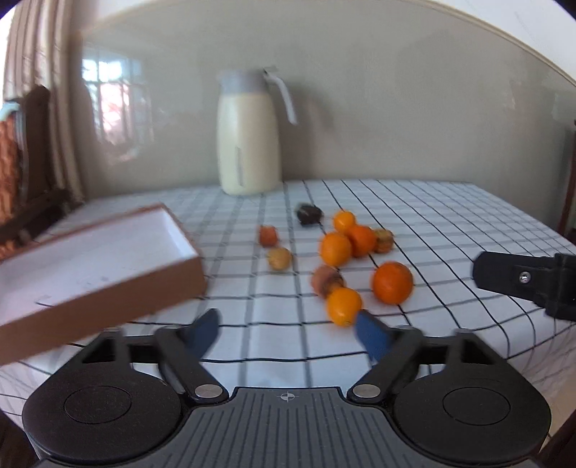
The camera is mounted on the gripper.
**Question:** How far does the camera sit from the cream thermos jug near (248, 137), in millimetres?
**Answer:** approximately 500 mm

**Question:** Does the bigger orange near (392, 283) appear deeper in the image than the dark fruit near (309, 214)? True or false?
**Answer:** false

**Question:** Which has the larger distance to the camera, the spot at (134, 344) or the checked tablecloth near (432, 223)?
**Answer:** the checked tablecloth near (432, 223)

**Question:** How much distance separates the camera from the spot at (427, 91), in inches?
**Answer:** approximately 22.5 in

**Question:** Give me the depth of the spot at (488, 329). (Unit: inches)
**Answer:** approximately 7.5 in

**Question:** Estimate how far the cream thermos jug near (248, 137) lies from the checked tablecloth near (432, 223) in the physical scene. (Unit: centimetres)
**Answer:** approximately 38.1 cm

